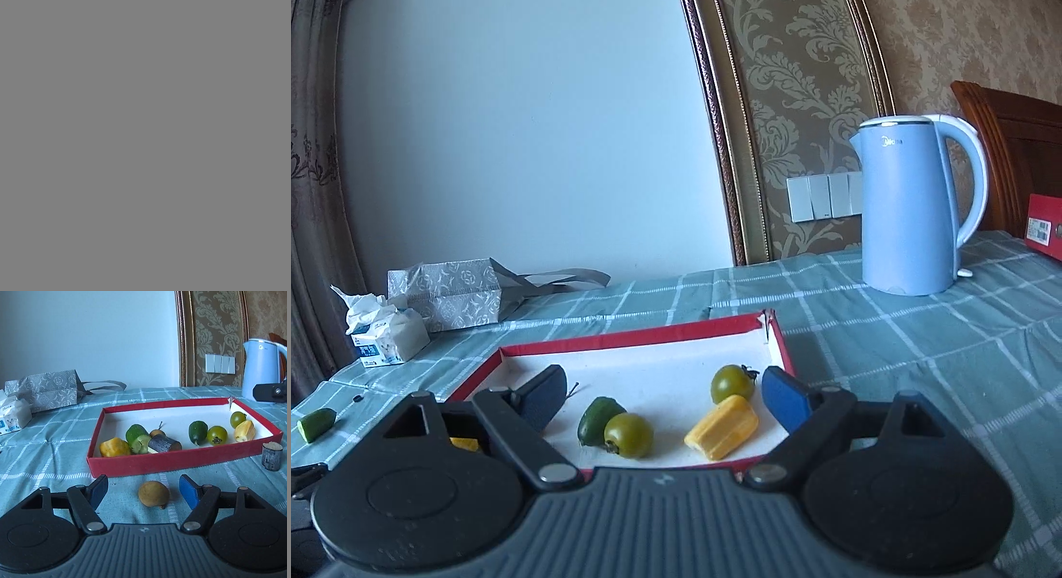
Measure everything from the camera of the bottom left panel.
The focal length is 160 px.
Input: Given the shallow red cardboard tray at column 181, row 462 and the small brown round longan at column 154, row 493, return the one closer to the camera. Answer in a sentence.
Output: Between the shallow red cardboard tray at column 181, row 462 and the small brown round longan at column 154, row 493, the one more in the foreground is the small brown round longan.
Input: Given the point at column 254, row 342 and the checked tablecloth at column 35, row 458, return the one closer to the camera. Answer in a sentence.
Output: Between the point at column 254, row 342 and the checked tablecloth at column 35, row 458, the one more in the foreground is the checked tablecloth at column 35, row 458.
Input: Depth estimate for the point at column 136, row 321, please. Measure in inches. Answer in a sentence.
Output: The estimated depth of the point at column 136, row 321 from the camera is 25.1 in.
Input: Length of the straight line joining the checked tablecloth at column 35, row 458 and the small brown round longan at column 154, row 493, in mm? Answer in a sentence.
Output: Going straight from the checked tablecloth at column 35, row 458 to the small brown round longan at column 154, row 493 covers 222 mm.
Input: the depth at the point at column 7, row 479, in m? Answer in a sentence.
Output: Measured from the camera, the point at column 7, row 479 is 0.200 m away.
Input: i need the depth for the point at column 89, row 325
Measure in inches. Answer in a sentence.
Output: The distance from the camera to the point at column 89, row 325 is 24.8 in.
